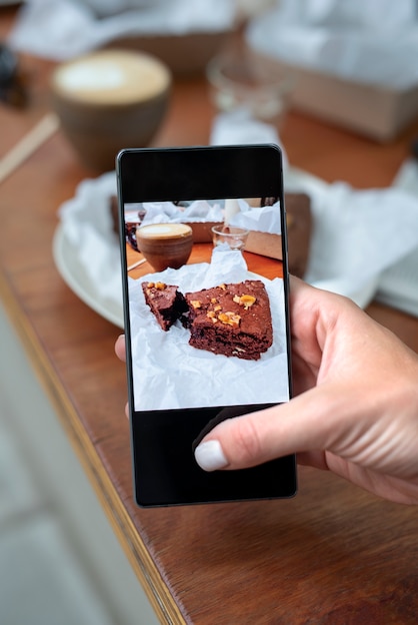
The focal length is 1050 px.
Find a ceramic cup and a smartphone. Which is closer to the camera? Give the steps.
Ceramic cup: at (110, 103), depth: about 75.6 cm
Smartphone: at (203, 312), depth: about 50.0 cm
Compare the depths: 50.0 < 75.6
Closer to the camera: smartphone
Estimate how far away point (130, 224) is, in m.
0.503
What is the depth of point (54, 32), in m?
1.010
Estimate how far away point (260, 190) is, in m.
0.502
